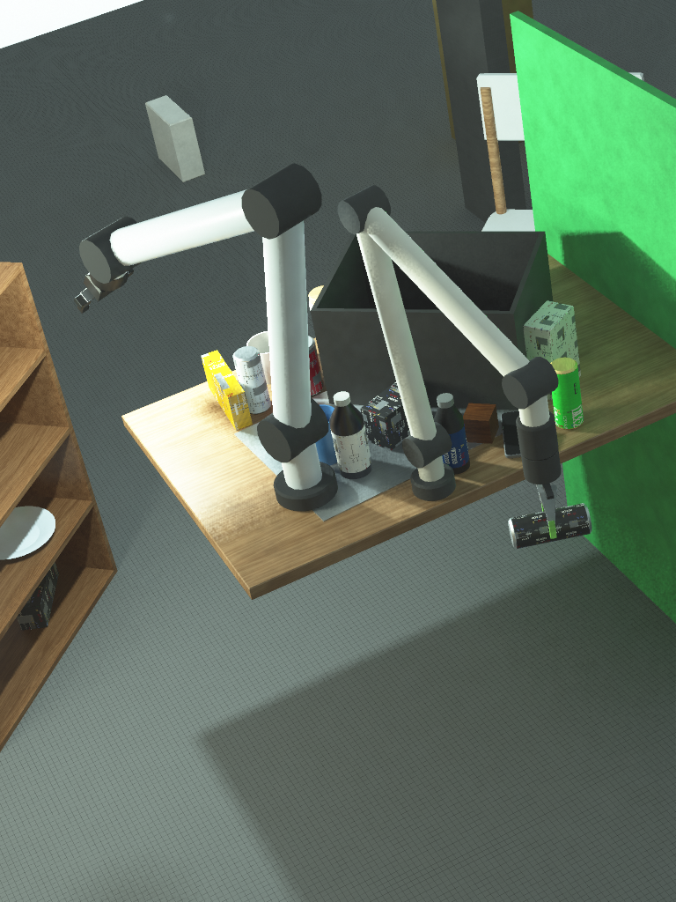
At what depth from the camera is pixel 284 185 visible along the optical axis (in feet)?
9.476

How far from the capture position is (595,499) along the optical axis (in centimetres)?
421.2

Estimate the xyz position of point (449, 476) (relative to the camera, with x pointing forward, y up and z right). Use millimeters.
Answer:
(3283, -47, 202)

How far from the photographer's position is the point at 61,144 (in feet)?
21.882

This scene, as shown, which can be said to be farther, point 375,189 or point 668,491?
point 668,491

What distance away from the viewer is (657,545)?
13.110ft

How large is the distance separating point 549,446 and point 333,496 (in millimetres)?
556

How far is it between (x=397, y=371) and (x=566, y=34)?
387.4 cm

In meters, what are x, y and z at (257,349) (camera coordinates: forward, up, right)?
(3.560, 0.200, -0.159)

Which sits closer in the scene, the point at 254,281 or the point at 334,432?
the point at 334,432

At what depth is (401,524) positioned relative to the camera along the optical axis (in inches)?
128.38

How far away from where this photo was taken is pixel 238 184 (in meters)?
6.166

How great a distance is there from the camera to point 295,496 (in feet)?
10.861

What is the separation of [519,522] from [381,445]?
492 mm

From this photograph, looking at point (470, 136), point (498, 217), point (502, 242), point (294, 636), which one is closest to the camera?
point (502, 242)

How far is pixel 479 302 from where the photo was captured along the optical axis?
3700mm

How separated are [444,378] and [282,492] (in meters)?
0.404
